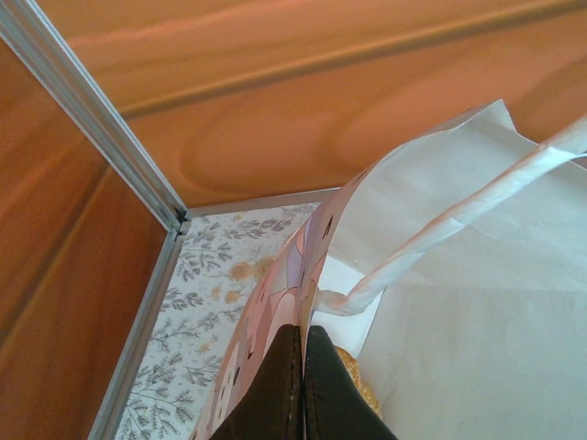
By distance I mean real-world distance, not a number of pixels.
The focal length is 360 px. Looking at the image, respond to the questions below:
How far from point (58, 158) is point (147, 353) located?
0.266 m

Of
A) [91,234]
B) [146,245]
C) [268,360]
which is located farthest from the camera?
[146,245]

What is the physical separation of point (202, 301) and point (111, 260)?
149mm

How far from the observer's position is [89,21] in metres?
0.403

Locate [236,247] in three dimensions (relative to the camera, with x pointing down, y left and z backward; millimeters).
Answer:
(40, 83, -513)

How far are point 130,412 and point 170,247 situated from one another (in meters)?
0.255

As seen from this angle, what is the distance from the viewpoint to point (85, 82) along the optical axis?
0.452 m

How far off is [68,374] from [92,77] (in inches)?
14.44

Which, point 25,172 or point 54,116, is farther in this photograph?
point 54,116

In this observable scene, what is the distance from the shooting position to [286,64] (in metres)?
0.426

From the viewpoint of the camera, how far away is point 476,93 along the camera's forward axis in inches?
16.97

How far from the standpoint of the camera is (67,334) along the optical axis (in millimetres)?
422

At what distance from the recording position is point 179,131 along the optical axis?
0.512m

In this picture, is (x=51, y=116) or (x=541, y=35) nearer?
(x=541, y=35)

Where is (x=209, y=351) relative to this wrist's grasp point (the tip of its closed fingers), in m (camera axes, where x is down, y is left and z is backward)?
(0.122, 0.101, -0.322)

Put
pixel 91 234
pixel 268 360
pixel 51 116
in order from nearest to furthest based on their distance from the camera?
pixel 268 360 < pixel 51 116 < pixel 91 234

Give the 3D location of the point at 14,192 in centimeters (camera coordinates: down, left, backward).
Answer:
(-2.9, 30.2, -38.2)

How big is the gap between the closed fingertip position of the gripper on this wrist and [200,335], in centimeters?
37.4

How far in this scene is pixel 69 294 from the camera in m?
0.430

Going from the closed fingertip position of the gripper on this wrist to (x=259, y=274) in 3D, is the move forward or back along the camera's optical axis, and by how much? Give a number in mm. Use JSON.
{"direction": "forward", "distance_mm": 375}

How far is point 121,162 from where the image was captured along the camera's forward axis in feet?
1.734

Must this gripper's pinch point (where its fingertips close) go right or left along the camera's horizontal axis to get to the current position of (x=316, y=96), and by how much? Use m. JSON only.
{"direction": "right", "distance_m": 0.027}

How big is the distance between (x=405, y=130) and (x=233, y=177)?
0.268 metres

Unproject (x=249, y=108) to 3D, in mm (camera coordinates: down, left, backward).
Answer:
(-147, 60, -475)

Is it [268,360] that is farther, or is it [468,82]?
[468,82]

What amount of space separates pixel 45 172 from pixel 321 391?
1.561 feet

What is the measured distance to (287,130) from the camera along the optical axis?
49.6 centimetres
